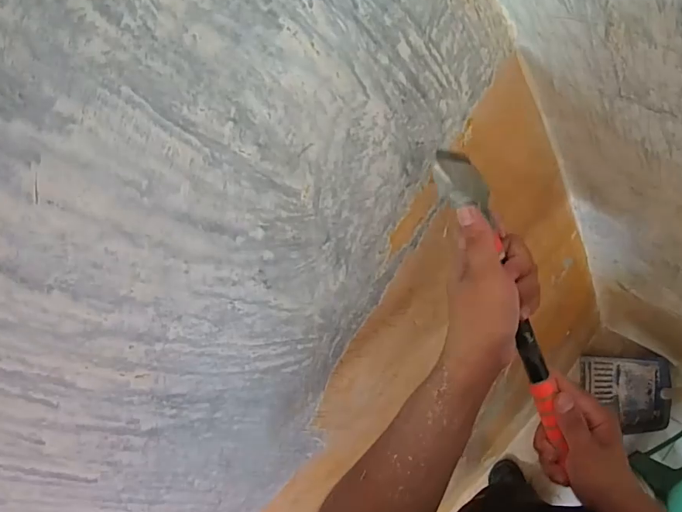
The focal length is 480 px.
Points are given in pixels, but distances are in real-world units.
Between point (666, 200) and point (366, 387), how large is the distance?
1.220 feet

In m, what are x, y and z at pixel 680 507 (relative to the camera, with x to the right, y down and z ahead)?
(0.657, 0.531, 0.685)

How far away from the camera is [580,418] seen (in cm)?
35.6

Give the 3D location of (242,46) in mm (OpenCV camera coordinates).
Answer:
(-53, -104, 221)

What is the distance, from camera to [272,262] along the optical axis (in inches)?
12.58

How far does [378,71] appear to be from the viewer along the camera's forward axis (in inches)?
11.16

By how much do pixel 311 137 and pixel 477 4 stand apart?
0.512 feet

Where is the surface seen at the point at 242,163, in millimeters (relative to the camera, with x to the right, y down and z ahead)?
(-57, -52, 263)

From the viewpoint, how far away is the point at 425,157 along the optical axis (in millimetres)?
357

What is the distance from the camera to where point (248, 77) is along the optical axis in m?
0.23

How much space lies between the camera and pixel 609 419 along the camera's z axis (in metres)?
0.35

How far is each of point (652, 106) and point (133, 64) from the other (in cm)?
33.0

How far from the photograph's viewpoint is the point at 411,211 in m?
0.39

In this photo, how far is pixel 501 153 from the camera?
424 millimetres

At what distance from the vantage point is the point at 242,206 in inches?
10.99
